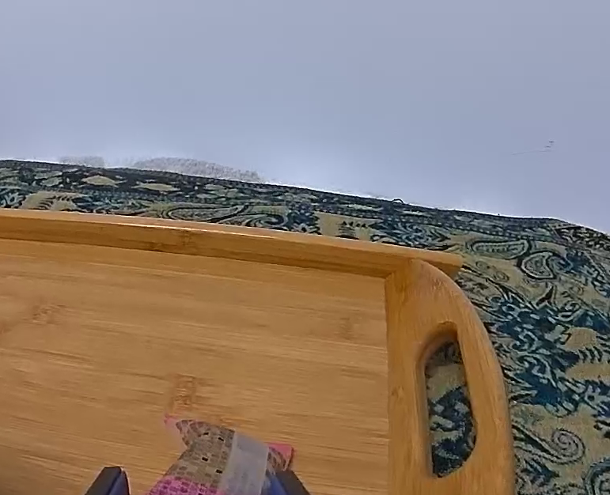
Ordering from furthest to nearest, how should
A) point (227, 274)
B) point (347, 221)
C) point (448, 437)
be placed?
point (347, 221) → point (227, 274) → point (448, 437)

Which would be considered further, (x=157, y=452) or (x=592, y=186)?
(x=592, y=186)

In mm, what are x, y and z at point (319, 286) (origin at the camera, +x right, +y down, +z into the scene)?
(7, 20, 309)

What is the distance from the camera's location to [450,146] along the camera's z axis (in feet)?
1.776

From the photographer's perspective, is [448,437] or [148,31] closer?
[448,437]

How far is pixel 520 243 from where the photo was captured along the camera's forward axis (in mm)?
433

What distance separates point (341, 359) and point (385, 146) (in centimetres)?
33.1

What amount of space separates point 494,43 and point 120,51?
0.343m

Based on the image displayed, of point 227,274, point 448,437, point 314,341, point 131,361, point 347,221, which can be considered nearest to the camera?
point 448,437

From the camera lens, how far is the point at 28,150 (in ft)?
1.864

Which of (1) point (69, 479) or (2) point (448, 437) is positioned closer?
(1) point (69, 479)

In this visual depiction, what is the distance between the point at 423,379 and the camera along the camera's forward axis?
9.38 inches

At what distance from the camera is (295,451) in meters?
0.202

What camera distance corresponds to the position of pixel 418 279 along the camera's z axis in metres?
0.294

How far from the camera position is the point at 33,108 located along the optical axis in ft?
1.804

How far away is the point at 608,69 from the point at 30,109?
1.868 ft

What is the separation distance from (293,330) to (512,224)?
0.989ft

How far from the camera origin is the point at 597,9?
473 millimetres

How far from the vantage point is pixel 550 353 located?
0.952 ft

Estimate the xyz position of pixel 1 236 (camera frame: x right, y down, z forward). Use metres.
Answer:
(-0.186, -0.012, 0.332)

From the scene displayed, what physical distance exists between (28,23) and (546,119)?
0.502 metres

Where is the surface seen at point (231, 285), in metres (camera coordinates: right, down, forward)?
(-0.038, 0.019, 0.301)

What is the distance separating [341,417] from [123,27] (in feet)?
1.444
